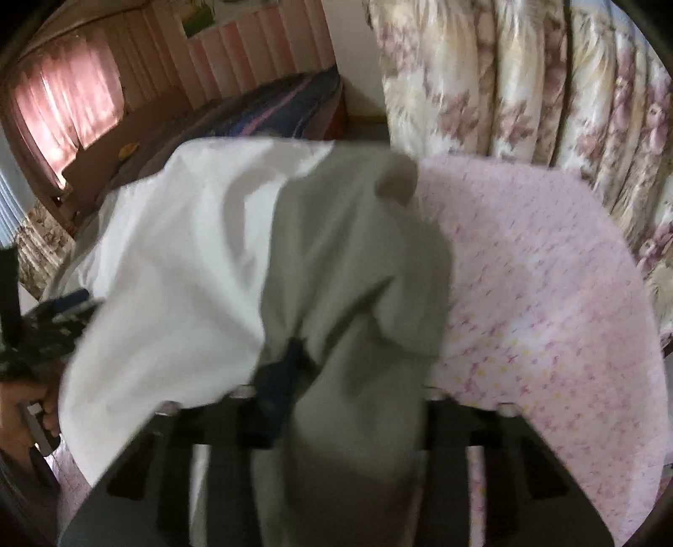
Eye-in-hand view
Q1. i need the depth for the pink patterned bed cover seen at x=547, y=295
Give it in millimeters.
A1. ~134 millimeters.

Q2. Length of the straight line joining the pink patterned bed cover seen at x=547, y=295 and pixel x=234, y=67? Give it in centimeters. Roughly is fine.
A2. ~349 centimeters.

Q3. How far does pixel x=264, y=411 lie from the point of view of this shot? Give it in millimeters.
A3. ~76 millimeters.

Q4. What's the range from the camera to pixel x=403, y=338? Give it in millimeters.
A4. ~108 millimeters.

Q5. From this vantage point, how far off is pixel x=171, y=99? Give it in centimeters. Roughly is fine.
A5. ~223 centimeters.

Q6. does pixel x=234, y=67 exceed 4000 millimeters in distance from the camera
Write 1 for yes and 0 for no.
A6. 0

